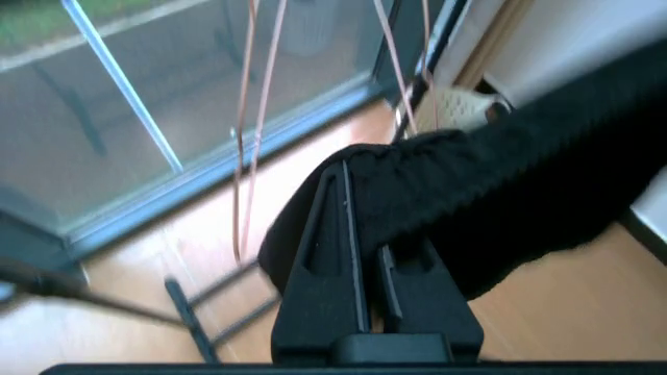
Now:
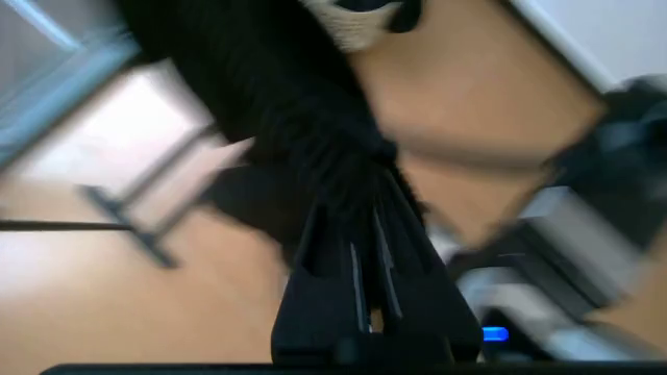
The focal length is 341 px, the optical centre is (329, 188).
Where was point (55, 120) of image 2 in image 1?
[164, 213]
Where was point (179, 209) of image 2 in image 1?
[246, 317]
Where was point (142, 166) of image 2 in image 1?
[223, 267]
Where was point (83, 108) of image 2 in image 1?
[189, 207]
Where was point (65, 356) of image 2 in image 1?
out of view
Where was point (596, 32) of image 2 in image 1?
out of view
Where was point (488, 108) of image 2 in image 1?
[561, 268]
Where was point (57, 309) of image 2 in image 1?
out of view
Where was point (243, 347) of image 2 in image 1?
out of view
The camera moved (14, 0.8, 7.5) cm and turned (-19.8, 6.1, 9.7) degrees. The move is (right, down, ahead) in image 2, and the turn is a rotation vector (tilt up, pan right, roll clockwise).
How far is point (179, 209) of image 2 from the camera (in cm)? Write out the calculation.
Match in image 1: (246, 317)
Lens distortion: small
Corrected for the turn = (246, 317) rotated by (19.8, -6.1, -9.7) degrees = (226, 210)
Shift in x = 226 - 179 = 47 px
Pixels from centre = 226 - 329 = -103 px
Depth = (focal length * move right - pixels from centre * move ahead) / shift = (341 * 14 - (-103) * 7.5) / 47 = (4774 - (-772.5)) / 47 = 5546.5 / 47 = 118.0 cm
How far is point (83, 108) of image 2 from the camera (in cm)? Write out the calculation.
Match in image 1: (189, 207)
Lens distortion: small
Corrected for the turn = (189, 207) rotated by (19.8, -6.1, -9.7) degrees = (135, 114)
Shift in x = 135 - 83 = 52 px
Pixels from centre = 135 - 329 = -194 px
Depth = (focal length * move right - pixels from centre * move ahead) / shift = (341 * 14 - (-194) * 7.5) / 52 = (4774 - (-1455)) / 52 = 6229 / 52 = 119.8 cm
